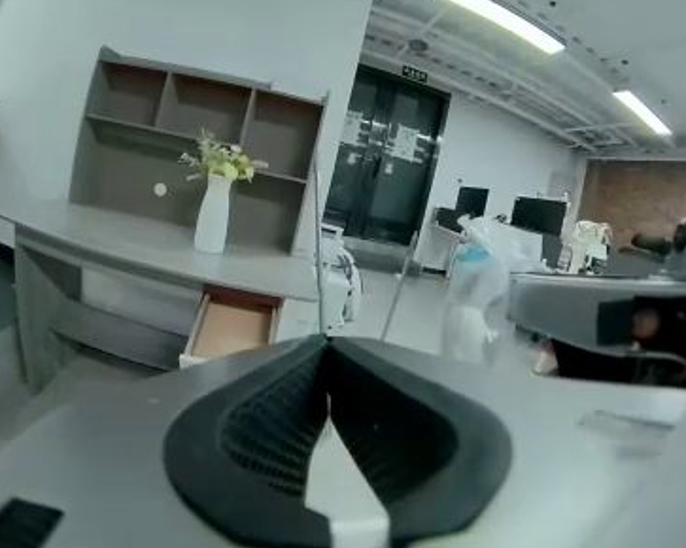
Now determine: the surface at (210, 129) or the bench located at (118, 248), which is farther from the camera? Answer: the surface at (210, 129)
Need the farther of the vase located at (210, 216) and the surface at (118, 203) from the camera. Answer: the surface at (118, 203)
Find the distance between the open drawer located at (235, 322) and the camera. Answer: around 76.7 cm
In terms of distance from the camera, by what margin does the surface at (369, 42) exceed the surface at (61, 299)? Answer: around 186.0 cm
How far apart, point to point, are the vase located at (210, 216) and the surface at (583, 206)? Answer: around 594.8 cm
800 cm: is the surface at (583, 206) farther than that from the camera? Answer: no
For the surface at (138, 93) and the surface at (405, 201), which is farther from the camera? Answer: the surface at (405, 201)
